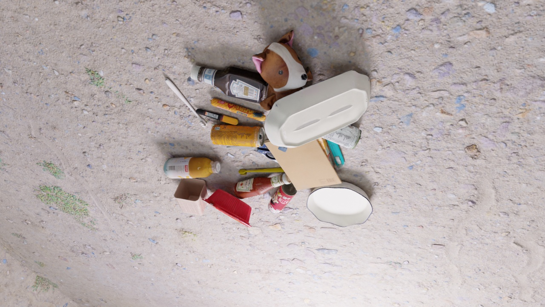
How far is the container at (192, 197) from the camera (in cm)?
137.1
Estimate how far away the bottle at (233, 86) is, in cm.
96.8
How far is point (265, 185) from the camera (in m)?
1.21
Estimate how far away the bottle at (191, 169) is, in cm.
125.3
